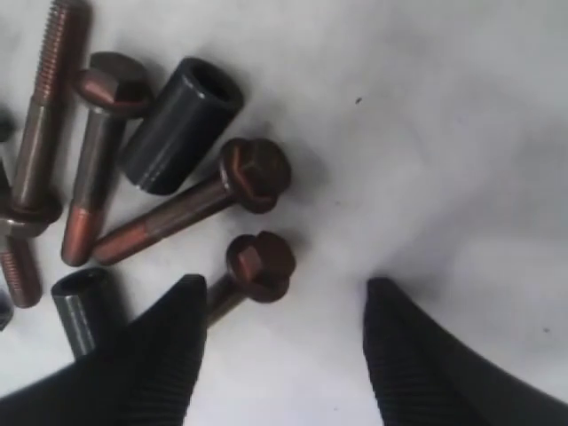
I'd like the distance from the camera to the black sleeve at pixel (178,124). 104 mm
how about pixel (145,171), is it farther than 74 mm from the camera
Return a boolean. true
In this picture, how far from the camera is pixel (90,264)? 151 mm
What depth would a depth sensor at the camera report for the longer bolt at pixel (192,208)? 119 mm
Quick one: depth of pixel (373,79)? 101 mm
distance camera pixel (28,19) 125 mm
Which object has the greater depth, pixel (475,154) or pixel (45,215)? pixel (45,215)
Tell me how far into the scene pixel (217,303) sits, measured from the camera. 130 mm
